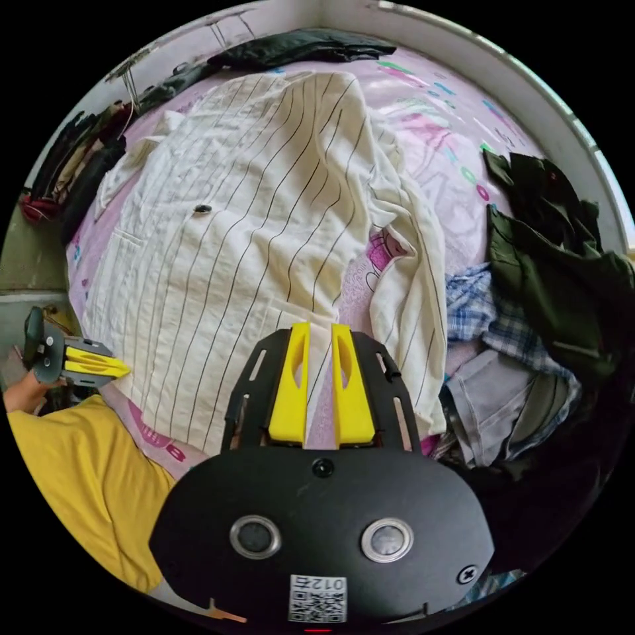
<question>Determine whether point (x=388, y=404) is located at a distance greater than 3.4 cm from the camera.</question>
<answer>Yes.</answer>
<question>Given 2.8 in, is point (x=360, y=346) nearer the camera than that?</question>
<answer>No.</answer>
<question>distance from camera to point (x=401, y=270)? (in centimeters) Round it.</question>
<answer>About 20 cm.</answer>
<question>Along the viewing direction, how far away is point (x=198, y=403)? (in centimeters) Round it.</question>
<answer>About 20 cm.</answer>
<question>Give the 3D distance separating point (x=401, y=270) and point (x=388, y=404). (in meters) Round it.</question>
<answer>About 0.17 m.</answer>
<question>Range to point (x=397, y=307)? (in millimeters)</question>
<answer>About 192 mm.</answer>
